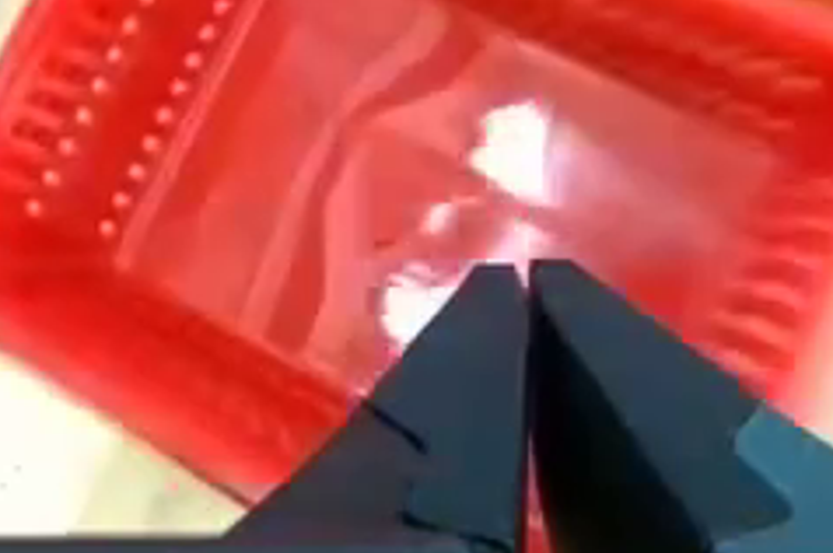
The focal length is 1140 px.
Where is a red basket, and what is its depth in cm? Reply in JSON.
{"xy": [404, 159], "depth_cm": 26.2}
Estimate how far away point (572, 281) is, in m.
0.101
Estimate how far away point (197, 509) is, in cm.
30.5
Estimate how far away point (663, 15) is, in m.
0.214
